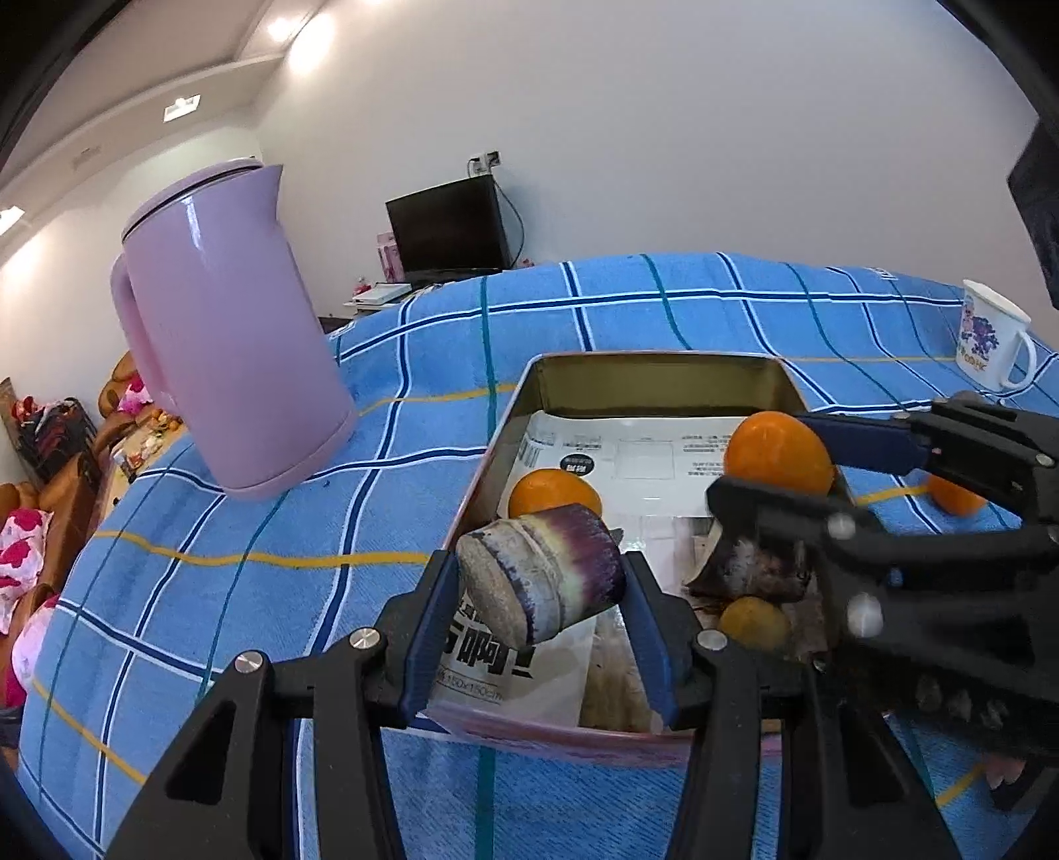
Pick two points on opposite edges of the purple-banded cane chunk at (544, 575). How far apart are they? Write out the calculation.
Real span ≈ 3.2 cm
Opposite edges: (518, 516), (568, 627)
Span in pixels = √((568 − 518)² + (627 − 516)²) = 122 px
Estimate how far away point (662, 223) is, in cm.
122.7
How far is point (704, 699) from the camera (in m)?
0.062
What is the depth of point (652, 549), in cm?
17.3
